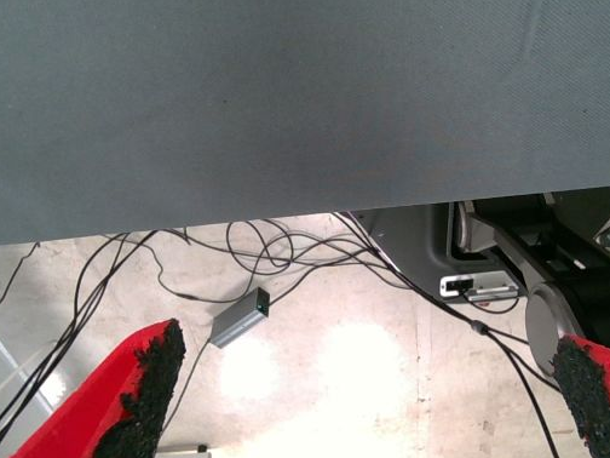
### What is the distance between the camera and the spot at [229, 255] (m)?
1.396

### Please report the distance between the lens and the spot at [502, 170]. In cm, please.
22.0

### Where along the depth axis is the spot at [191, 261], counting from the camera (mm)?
1412

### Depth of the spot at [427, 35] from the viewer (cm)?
18.5

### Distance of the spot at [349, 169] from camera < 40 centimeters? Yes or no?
yes

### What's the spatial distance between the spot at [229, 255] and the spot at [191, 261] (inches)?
4.6

